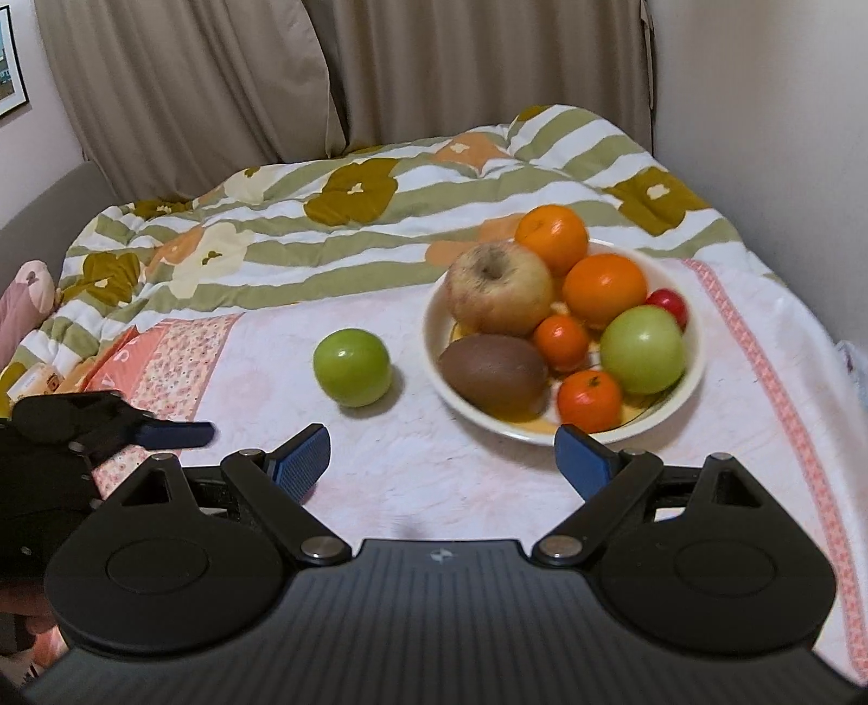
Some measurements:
<question>Which should a helper touch first if told to work through the objects from right to left in this photo, the green apple located at (351, 360) or the kiwi?</question>
<answer>the kiwi</answer>
<question>If the photo is flipped horizontally, on which side of the large apple located at (498, 284) would the green apple located at (351, 360) appear: right or left?</question>
<answer>right</answer>
